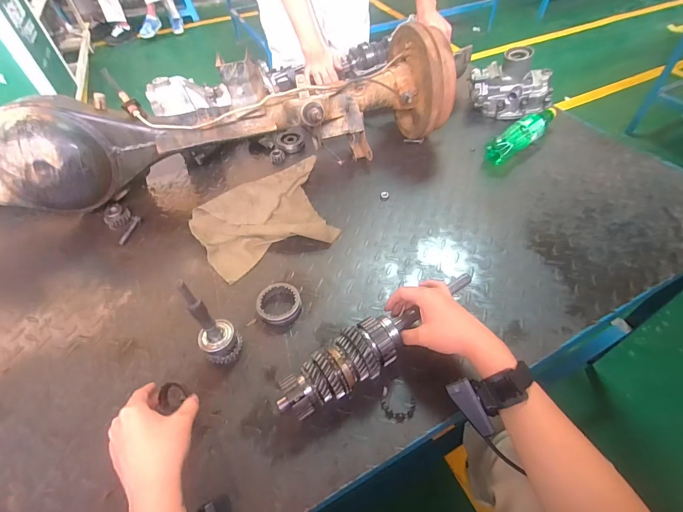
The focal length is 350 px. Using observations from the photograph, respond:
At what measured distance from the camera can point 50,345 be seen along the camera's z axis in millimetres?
566

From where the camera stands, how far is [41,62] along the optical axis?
2083mm

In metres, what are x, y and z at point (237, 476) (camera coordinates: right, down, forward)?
(-0.127, 0.270, 0.425)

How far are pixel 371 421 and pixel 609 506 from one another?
0.833 feet

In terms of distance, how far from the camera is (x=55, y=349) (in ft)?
1.843

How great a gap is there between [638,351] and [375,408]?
1.266m

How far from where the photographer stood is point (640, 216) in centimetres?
66.5

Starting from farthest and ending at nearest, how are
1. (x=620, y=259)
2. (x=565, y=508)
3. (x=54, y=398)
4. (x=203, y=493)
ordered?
(x=620, y=259)
(x=54, y=398)
(x=203, y=493)
(x=565, y=508)

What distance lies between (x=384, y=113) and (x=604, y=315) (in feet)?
2.374

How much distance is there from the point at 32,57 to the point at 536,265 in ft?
9.194

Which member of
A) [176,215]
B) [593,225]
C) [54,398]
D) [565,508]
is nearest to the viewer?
[565,508]

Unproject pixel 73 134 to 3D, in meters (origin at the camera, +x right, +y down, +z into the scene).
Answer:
(-0.476, -0.215, 0.618)

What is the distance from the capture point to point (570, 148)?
32.23 inches

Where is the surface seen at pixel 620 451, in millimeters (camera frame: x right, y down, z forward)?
(846, 593, 1039)

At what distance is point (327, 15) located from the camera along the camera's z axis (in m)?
1.201

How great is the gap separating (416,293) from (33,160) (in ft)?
2.220

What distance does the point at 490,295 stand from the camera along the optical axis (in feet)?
1.893

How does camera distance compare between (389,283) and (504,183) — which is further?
(504,183)

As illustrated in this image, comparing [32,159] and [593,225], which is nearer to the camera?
[32,159]

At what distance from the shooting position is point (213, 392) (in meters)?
0.495

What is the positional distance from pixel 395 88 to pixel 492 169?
0.288 m

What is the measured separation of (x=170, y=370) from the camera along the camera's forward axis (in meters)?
0.513
